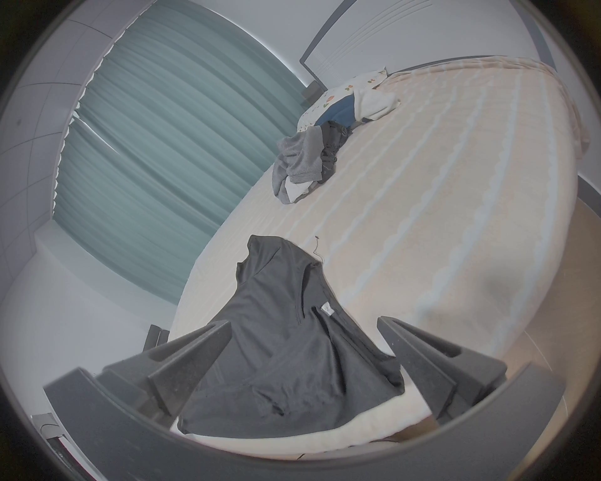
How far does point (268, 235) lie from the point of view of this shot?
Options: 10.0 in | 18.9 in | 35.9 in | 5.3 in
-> 18.9 in
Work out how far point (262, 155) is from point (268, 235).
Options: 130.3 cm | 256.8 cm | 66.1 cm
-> 130.3 cm
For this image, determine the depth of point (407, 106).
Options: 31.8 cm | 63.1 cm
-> 31.8 cm
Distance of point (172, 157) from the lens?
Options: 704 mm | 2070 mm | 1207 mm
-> 1207 mm
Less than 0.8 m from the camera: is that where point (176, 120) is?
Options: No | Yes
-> No
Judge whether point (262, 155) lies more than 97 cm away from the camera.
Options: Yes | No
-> Yes
